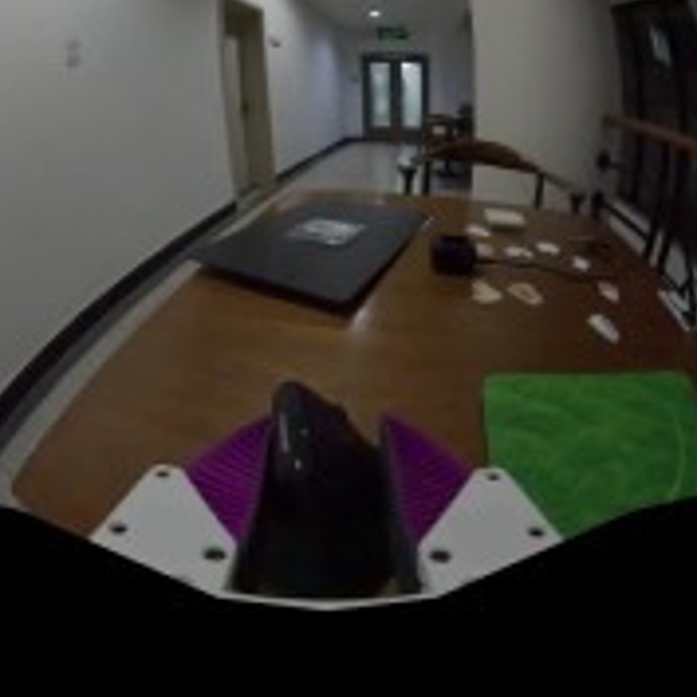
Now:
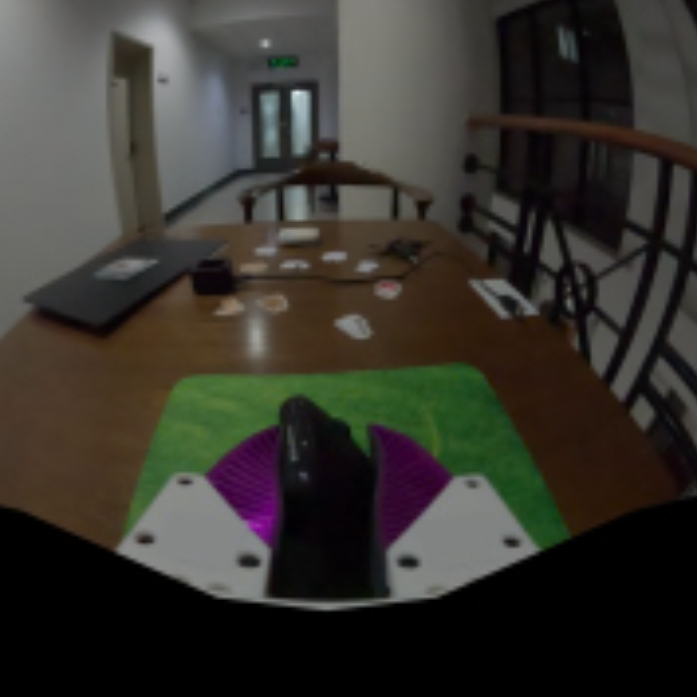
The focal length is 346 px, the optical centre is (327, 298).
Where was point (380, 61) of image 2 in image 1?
[519, 45]
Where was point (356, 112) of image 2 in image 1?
[495, 92]
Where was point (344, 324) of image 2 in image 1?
[595, 324]
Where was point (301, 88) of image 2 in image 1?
[411, 60]
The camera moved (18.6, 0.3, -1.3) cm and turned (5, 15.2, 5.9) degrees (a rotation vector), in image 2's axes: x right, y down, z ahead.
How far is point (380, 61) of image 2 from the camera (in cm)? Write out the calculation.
Same point in image 1: (519, 45)
Lens distortion: too large to triangulate
Depth ~ 128.5 cm
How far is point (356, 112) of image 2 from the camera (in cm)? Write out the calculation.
Same point in image 1: (495, 92)
Lens distortion: too large to triangulate
Depth ~ 153.3 cm
